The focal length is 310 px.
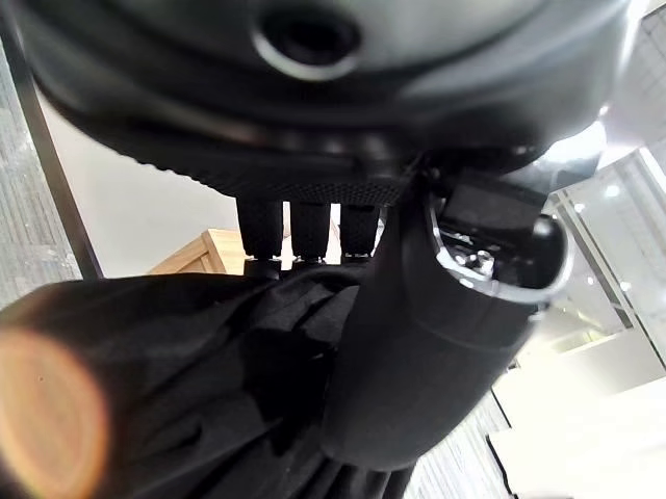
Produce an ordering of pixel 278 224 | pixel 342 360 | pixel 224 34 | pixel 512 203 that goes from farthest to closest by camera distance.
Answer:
pixel 278 224
pixel 342 360
pixel 512 203
pixel 224 34

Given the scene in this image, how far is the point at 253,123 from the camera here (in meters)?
0.058

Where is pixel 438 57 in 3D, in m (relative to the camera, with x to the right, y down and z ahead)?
(0.014, -0.031, 0.047)

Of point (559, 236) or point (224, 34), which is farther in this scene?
point (559, 236)

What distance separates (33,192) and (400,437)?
0.885 m

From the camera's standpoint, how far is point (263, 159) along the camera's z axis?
0.218 ft

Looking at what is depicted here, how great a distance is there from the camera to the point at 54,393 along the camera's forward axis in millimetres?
88

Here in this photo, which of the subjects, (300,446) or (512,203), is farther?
(300,446)

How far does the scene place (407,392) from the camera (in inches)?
3.26

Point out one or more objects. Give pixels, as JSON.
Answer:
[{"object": "black cloth", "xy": [177, 386]}]

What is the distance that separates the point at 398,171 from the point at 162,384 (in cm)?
9.4

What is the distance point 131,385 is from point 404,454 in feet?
0.281

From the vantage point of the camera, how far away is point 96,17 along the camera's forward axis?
0.044m

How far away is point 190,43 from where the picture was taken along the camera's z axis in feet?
0.149

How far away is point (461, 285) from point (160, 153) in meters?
0.067

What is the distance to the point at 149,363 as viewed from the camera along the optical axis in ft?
0.319

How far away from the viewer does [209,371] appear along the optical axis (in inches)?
4.06

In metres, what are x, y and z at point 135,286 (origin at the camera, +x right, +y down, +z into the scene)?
(-0.078, 0.009, 0.117)
